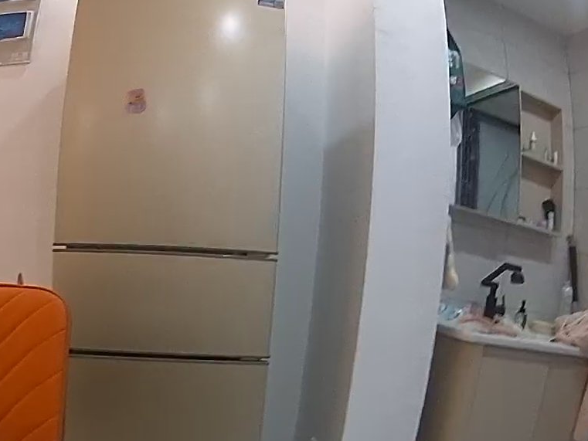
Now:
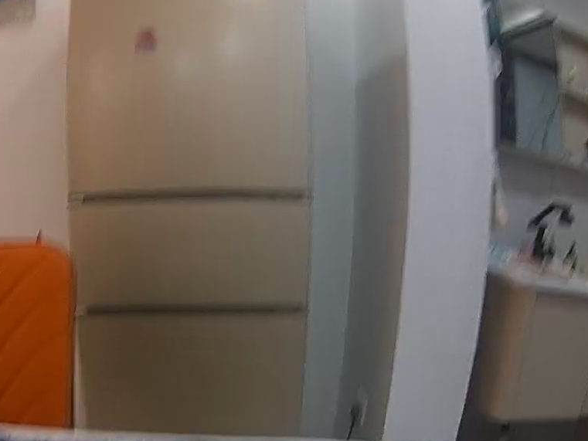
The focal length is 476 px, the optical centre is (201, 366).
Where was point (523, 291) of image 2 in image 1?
[471, 345]
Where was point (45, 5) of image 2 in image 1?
[41, 51]
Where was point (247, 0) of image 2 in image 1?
[232, 70]
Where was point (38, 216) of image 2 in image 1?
[20, 258]
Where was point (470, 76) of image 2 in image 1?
[431, 148]
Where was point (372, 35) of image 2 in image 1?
[343, 103]
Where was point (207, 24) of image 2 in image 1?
[193, 90]
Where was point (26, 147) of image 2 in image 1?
[11, 189]
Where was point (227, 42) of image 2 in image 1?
[210, 109]
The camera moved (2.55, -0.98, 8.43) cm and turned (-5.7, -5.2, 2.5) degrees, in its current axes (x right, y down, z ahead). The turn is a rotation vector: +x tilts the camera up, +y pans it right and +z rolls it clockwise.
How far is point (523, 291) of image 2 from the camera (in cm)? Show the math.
Same point in image 1: (471, 345)
Lens distortion: too large to triangulate
Depth by eye ≈ 104.0 cm
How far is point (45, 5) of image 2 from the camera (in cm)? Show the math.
Same point in image 1: (41, 51)
Lens distortion: too large to triangulate
Depth by eye ≈ 118.7 cm
